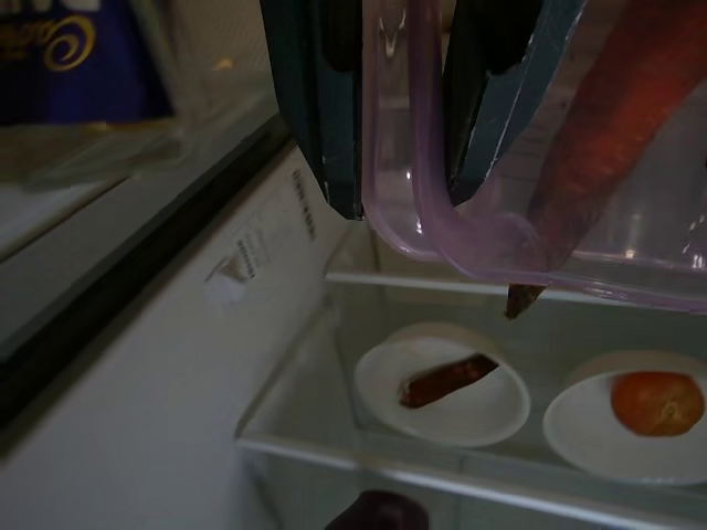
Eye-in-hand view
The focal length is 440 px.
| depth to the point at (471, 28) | 6.7 centimetres |
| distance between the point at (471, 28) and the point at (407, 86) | 1.4 centimetres |
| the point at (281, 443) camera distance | 27.9 centimetres |
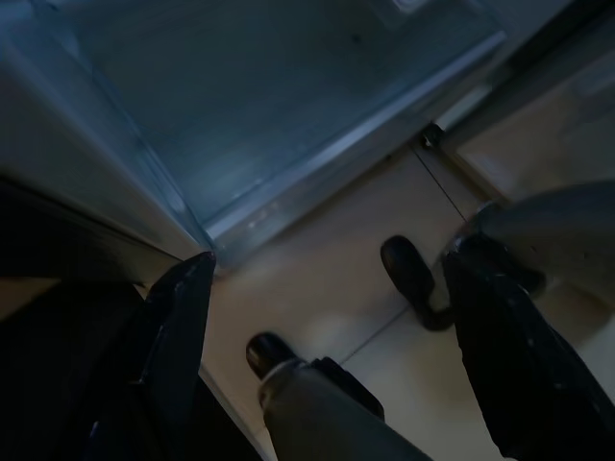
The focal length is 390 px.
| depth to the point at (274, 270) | 67.6 centimetres |
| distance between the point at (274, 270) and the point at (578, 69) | 50.2 centimetres |
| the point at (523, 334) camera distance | 7.2 centimetres |
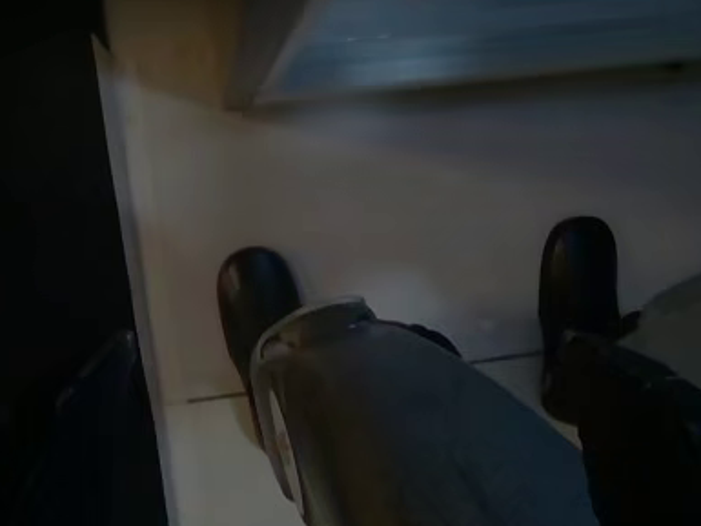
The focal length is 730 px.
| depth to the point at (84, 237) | 58.8 centimetres |
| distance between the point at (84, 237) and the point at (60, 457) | 54.4 centimetres |
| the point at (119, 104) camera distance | 59.8 centimetres |
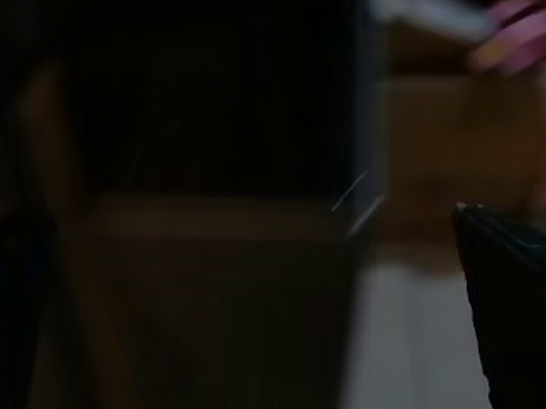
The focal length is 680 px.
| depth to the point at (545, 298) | 8.3 centimetres |
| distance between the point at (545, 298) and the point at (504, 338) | 1.1 centimetres |
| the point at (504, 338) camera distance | 9.2 centimetres |
